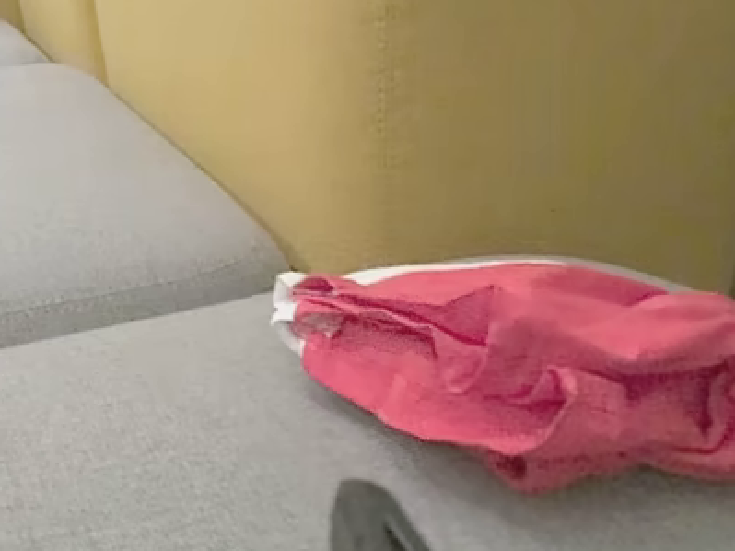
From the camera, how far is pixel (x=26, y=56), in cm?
The depth is 172.7 centimetres.
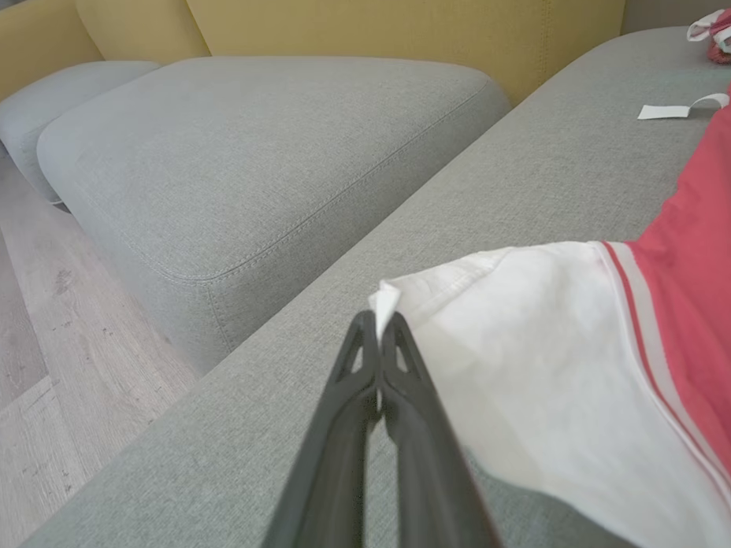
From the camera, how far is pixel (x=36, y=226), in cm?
The depth is 144.6 centimetres.
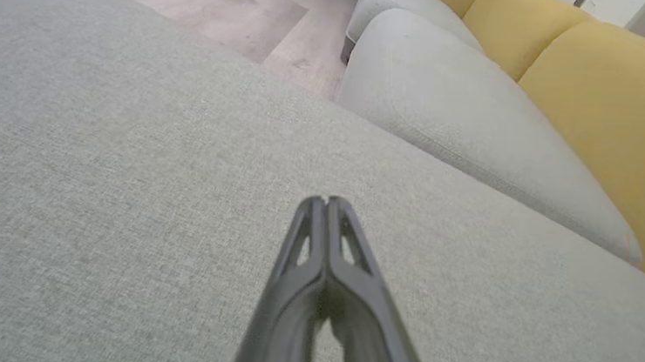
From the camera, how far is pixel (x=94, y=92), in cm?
The depth is 26.4 centimetres.
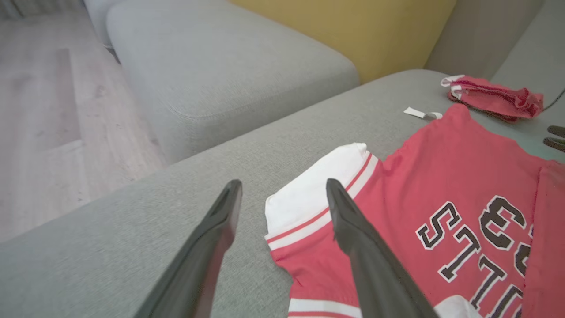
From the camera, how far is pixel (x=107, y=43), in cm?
The depth is 116.1 centimetres.
